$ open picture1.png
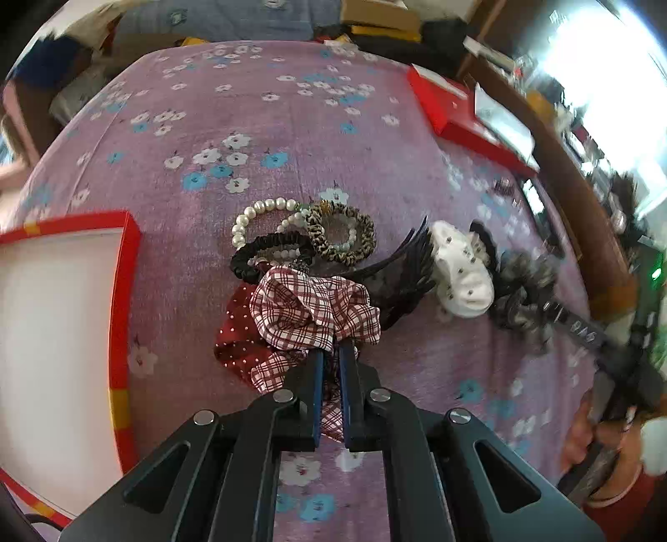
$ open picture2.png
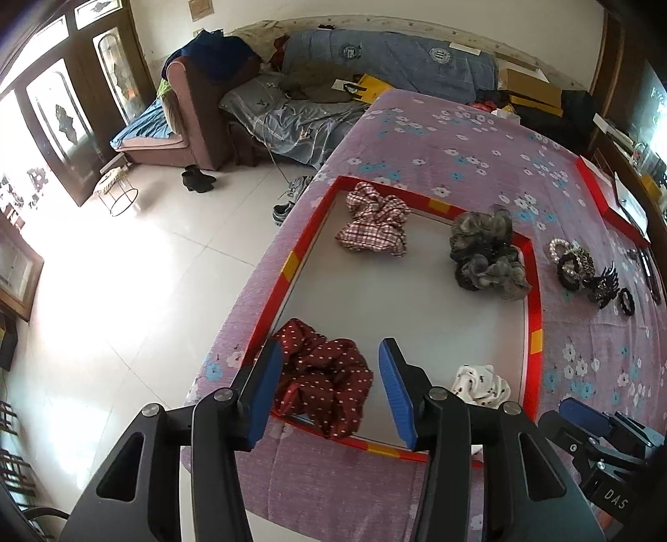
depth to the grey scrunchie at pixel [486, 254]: 22.0 cm
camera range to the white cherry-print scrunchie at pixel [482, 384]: 17.3 cm
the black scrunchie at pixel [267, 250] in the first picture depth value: 17.5 cm
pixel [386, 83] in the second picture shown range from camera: 116.1 cm
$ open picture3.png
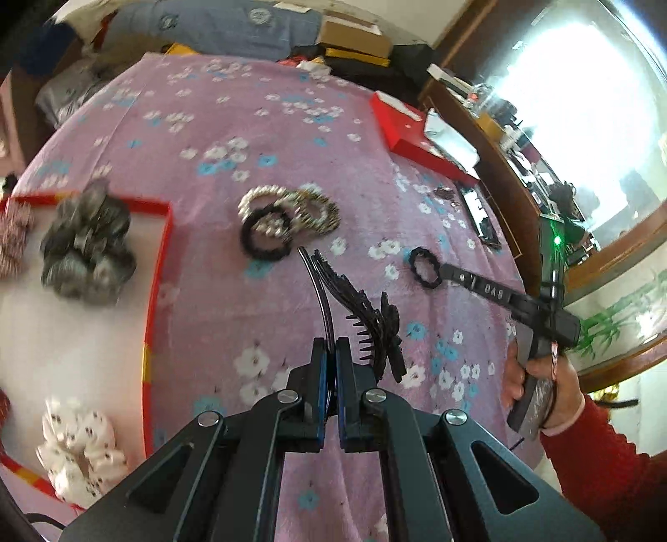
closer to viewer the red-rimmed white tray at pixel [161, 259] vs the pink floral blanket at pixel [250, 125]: the red-rimmed white tray
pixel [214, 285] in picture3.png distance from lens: 20.3 cm
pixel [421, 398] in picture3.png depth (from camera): 23.3 cm
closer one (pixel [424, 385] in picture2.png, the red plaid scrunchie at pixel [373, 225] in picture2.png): pixel [424, 385] in picture2.png
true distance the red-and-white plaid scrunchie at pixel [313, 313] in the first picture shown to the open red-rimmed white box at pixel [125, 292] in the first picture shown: 13.8 cm
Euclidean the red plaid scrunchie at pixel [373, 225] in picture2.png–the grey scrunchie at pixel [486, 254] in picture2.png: 11.7 cm
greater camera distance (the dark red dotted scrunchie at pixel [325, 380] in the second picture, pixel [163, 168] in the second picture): pixel [163, 168] in the second picture
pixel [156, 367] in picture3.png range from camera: 15.4 cm
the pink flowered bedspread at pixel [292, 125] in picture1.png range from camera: 24.7 cm
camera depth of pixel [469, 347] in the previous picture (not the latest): 21.5 cm
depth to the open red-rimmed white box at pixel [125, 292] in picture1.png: 13.6 cm
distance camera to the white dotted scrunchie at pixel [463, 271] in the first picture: 16.0 cm
